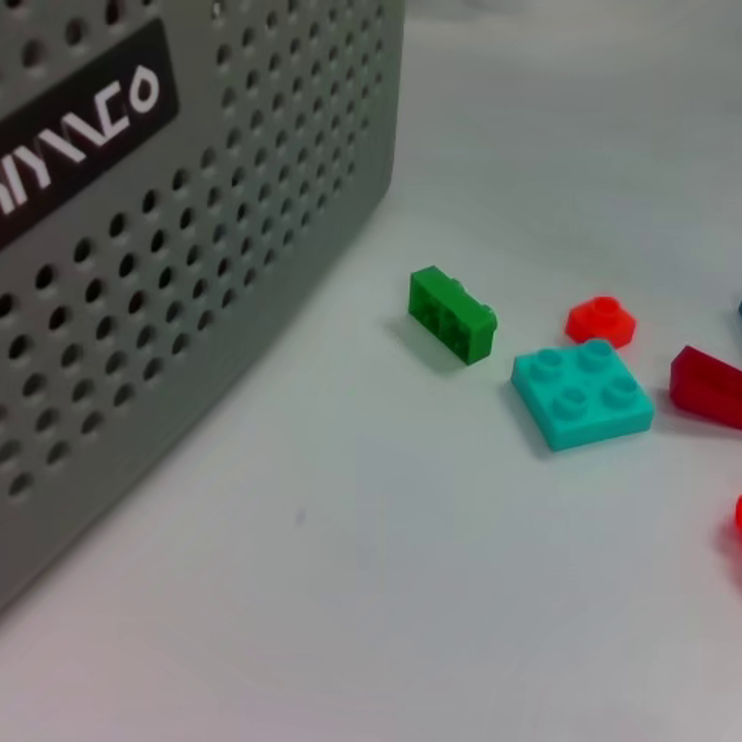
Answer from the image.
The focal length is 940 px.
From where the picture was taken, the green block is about 11.2 in away.
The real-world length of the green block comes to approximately 1.3 in.
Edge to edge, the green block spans 0.7 in.
